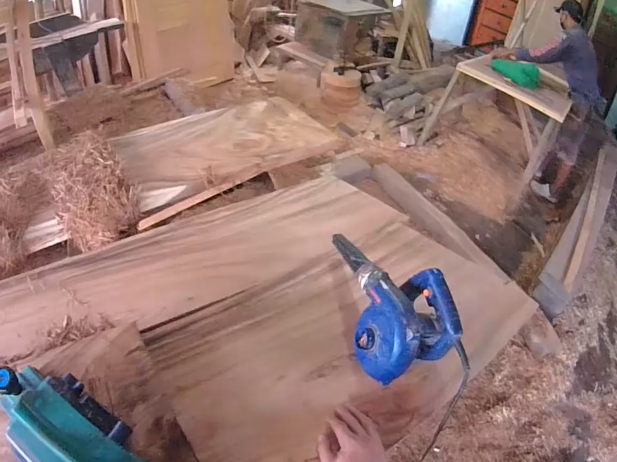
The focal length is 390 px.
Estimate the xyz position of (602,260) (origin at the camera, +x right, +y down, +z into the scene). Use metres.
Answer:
(2.215, 0.269, 2.326)

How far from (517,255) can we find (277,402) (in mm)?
2360

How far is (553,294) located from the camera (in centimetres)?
191.3

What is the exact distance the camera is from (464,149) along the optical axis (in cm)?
302.1

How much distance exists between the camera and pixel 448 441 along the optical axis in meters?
1.42

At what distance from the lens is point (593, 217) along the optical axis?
2.38 meters

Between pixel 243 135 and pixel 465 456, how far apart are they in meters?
1.57

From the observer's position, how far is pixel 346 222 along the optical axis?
0.99m

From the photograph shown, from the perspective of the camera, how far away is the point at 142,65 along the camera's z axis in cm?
300.6

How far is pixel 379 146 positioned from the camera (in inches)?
118.97

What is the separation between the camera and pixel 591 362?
5.633ft

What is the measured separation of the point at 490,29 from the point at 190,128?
6103 mm

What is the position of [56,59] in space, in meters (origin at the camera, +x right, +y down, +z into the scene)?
(-2.221, -1.443, 2.630)

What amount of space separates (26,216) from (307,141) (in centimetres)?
90.8

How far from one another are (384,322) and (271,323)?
0.24m

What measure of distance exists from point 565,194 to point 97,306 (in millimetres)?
3489

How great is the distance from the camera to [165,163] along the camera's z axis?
109.9cm

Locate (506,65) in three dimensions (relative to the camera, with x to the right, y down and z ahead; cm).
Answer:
(144.0, -117.3, 236.6)
